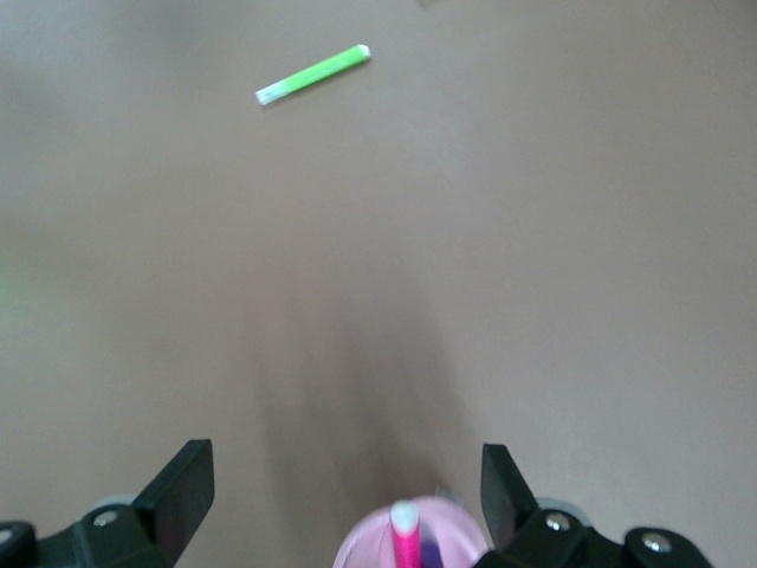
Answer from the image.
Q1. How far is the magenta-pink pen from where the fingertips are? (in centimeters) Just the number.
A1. 7.4

